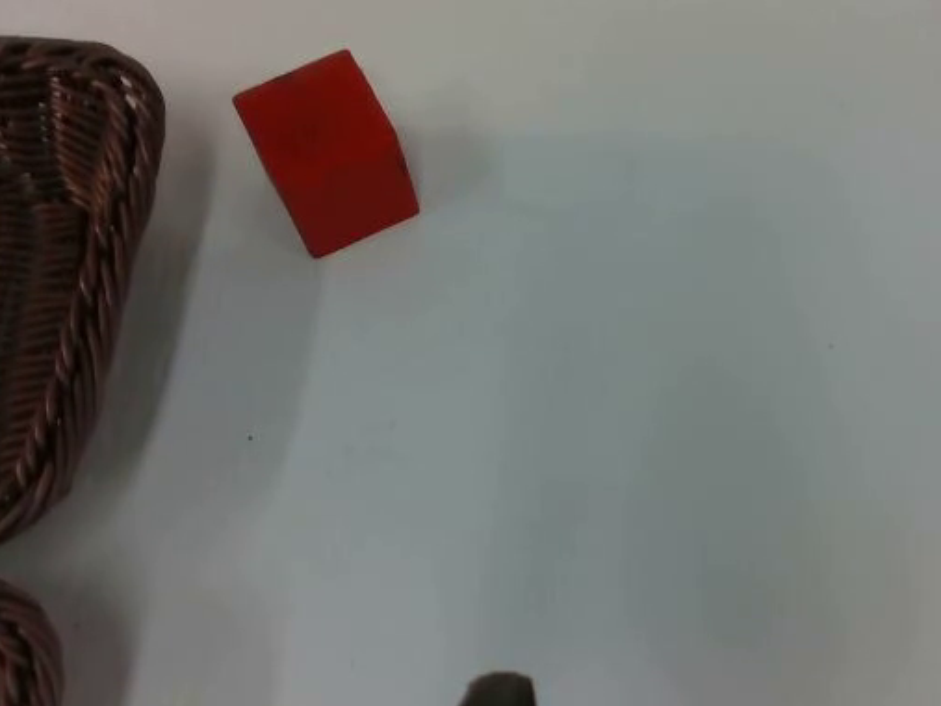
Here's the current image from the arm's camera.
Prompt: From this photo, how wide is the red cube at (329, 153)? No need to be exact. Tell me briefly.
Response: Just about 49 mm.

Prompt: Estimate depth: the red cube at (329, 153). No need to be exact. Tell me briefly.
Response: About 422 mm from the camera.

